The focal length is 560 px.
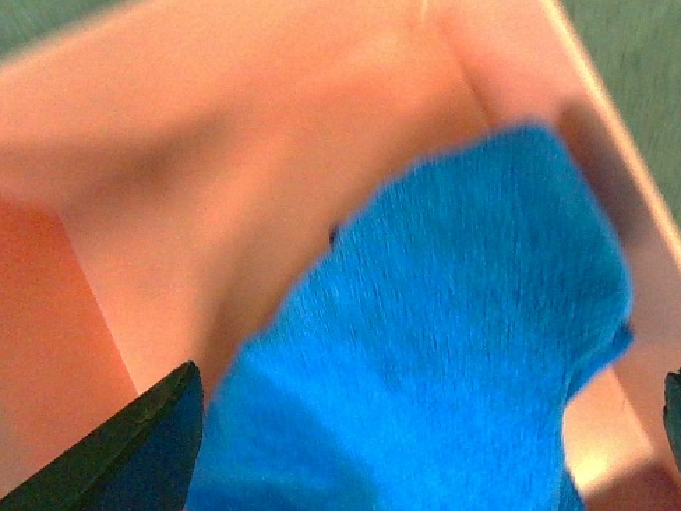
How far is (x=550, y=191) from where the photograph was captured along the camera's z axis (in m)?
0.185

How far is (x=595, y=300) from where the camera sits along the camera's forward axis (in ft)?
0.589

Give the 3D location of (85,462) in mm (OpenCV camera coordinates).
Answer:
(-34, 28, 76)

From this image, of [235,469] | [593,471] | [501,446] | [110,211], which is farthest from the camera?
[110,211]

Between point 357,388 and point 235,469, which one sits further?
point 235,469

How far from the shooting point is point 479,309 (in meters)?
0.184

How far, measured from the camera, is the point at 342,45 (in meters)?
0.279

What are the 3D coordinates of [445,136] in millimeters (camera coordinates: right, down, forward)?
(56, -63, 291)

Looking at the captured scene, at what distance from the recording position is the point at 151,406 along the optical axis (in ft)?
0.289

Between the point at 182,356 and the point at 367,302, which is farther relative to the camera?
the point at 182,356

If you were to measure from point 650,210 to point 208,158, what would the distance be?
216 millimetres

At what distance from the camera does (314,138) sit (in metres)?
0.298

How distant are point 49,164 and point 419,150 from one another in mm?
178

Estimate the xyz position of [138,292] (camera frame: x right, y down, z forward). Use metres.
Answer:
(-0.107, 0.020, 0.302)

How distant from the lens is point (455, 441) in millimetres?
189

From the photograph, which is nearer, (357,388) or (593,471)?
(357,388)

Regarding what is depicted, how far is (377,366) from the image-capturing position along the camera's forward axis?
0.194 metres

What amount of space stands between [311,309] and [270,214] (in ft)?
0.343

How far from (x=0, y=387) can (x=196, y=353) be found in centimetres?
9.7

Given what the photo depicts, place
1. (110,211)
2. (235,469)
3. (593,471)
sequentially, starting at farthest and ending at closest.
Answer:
(110,211) → (593,471) → (235,469)

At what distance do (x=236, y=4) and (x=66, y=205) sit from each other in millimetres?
155

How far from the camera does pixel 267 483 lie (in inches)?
9.22

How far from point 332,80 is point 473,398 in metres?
0.188
